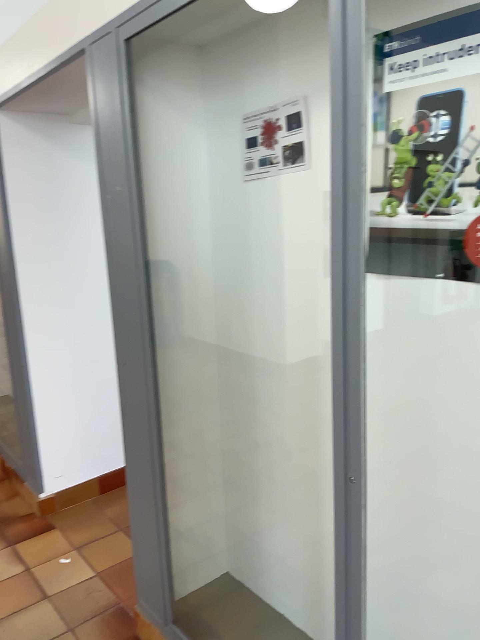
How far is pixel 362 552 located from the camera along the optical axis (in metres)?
1.54

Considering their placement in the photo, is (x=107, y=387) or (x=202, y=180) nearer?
(x=202, y=180)

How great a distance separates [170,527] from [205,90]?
1.65m

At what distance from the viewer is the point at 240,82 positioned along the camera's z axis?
5.62 feet

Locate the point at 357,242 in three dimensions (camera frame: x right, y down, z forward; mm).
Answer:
(221, -132, 993)

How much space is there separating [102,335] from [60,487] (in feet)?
2.97

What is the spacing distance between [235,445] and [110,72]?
4.46 ft

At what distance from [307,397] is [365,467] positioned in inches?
22.1

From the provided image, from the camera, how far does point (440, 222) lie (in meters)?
1.24

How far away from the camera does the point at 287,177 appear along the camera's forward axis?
1613mm

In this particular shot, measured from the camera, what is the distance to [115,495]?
3.13m

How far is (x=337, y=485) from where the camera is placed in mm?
1096

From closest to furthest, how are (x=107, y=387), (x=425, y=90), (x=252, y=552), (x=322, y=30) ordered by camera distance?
(x=425, y=90) < (x=322, y=30) < (x=252, y=552) < (x=107, y=387)

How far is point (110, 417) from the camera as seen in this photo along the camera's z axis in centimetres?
320

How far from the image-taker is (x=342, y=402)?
1.06 metres

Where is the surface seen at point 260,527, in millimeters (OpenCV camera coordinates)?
(80, 811, 2010)

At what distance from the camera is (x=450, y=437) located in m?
1.31

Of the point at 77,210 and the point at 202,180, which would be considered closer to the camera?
the point at 202,180

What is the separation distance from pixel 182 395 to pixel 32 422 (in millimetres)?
1273

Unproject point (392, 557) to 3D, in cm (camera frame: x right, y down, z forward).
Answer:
(44, 70, 152)

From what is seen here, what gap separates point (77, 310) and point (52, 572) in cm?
134

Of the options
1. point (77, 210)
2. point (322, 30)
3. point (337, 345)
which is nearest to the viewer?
point (337, 345)

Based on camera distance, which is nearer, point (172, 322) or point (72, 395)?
point (172, 322)
